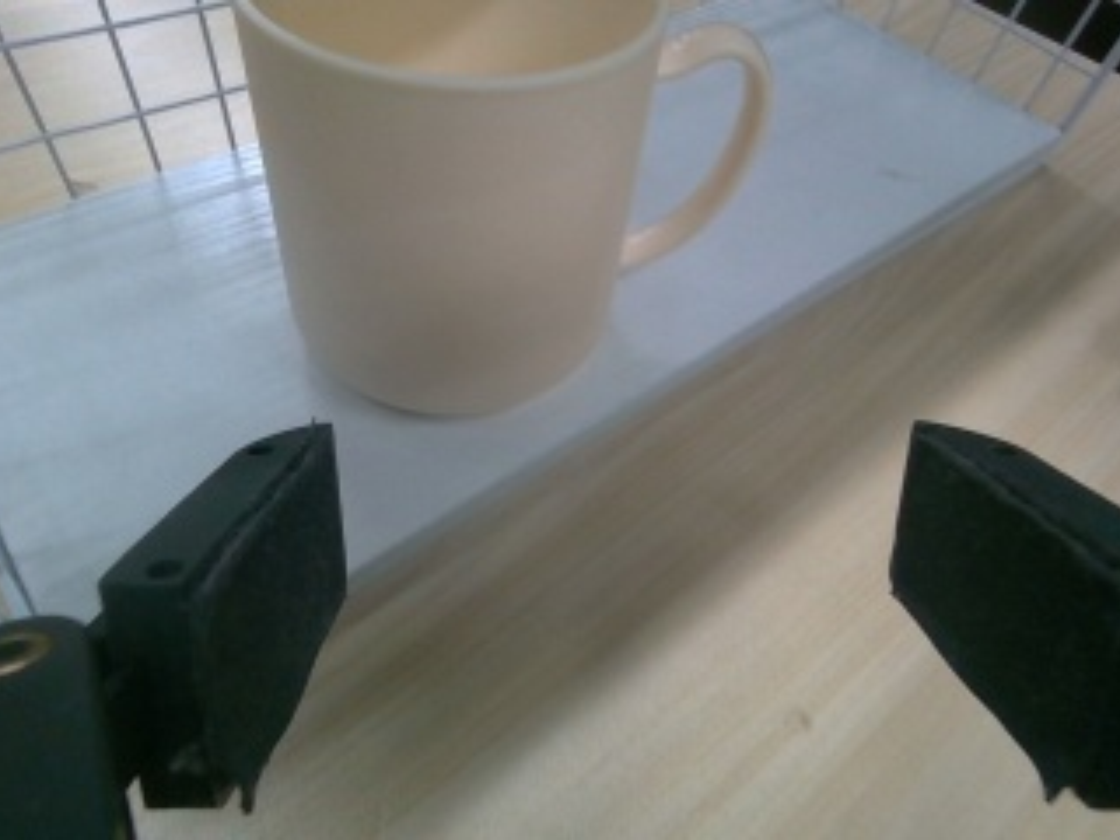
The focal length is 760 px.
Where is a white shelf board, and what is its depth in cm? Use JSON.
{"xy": [103, 323], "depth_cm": 19.9}
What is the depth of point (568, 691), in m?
0.170
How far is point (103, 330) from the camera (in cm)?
19.8
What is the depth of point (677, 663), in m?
0.176
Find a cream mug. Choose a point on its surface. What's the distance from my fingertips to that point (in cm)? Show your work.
Where the fingertips would meet: at (607, 470), depth ≈ 11.4 cm
Cream mug: at (453, 113), depth ≈ 12.3 cm
Forward = object depth − fingertip depth = 12.3 − 11.4 = 0.9 cm
Right of the fingertips ≈ -2.4 cm
Down from the fingertips ≈ -5.7 cm
Straight-line distance = √(forward² + right² + down²) = √(0.9² + (-2.4)² + (-5.7)²) = 6.2 cm
